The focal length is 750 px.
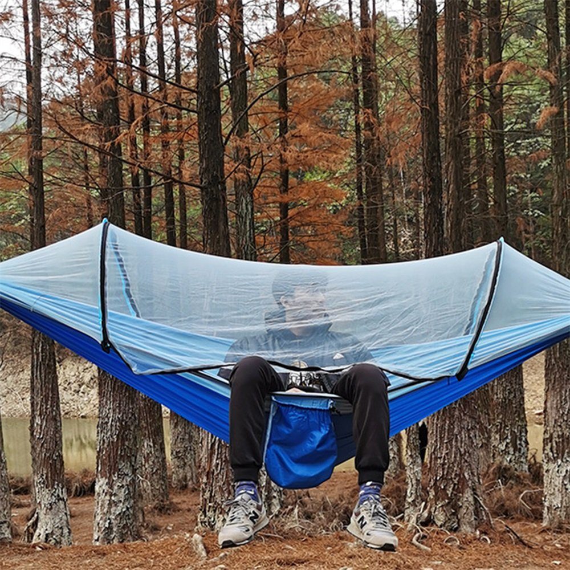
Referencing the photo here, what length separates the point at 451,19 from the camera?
4957 millimetres

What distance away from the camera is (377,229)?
28.3 feet

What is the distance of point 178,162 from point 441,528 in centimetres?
468

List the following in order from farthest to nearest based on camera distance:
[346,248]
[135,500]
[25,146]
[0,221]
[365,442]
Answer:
[346,248] > [0,221] > [25,146] > [135,500] > [365,442]

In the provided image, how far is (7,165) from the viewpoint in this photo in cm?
778

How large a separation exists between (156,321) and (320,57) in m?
3.28

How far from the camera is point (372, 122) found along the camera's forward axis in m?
7.54

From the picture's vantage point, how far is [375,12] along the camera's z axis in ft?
28.1

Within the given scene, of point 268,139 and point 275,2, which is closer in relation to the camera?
point 275,2

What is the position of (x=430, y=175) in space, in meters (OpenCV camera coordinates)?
(0.98, -0.73, 5.00)

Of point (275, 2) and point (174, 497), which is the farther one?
point (174, 497)

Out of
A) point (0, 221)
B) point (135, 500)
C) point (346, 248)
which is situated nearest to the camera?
point (135, 500)

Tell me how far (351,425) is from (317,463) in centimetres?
20

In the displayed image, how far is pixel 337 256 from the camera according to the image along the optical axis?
34.5 feet

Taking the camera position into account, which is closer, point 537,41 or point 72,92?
point 72,92

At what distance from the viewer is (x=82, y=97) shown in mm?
6352

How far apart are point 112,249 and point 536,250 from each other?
61.4ft

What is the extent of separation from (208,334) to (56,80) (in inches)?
178

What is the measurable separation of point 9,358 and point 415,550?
21.5m

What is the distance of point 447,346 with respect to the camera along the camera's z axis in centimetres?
308

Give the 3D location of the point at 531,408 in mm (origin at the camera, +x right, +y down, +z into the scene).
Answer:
(5447, 2727, 16516)

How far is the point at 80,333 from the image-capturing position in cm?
301

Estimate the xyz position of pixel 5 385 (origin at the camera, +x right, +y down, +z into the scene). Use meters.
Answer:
(-8.56, 3.08, 22.88)
